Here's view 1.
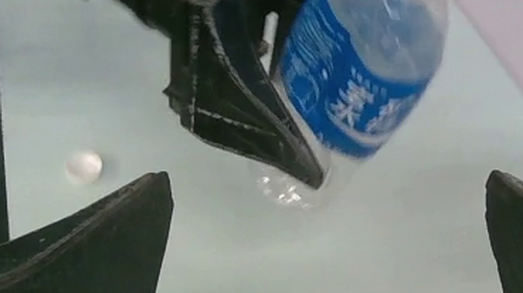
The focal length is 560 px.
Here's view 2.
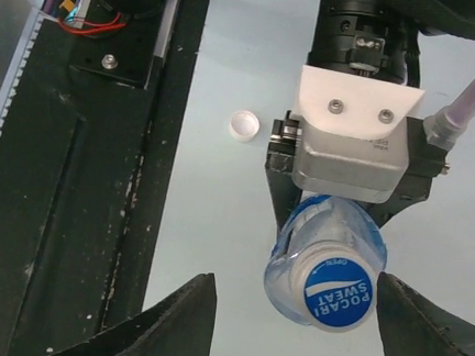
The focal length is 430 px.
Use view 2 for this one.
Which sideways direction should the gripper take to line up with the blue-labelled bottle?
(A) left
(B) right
(B) right
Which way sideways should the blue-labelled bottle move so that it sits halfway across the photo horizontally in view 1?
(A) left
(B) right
(A) left
